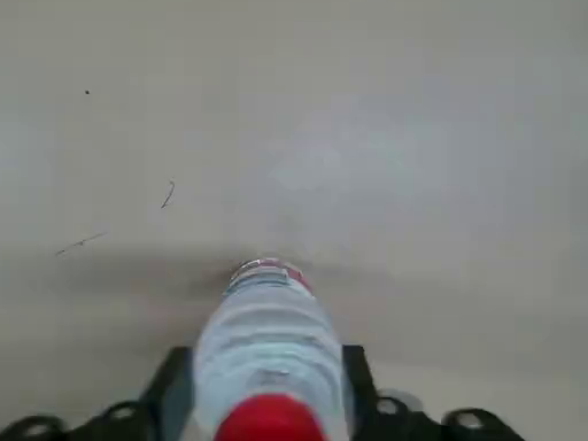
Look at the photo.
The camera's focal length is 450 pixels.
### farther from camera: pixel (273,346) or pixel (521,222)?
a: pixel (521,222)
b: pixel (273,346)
a: pixel (521,222)

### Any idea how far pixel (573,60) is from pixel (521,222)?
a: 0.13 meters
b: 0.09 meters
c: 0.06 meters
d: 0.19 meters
a: 0.13 meters

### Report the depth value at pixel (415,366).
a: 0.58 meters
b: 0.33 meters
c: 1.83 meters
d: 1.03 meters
b: 0.33 meters

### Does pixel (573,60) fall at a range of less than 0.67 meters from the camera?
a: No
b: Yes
b: Yes

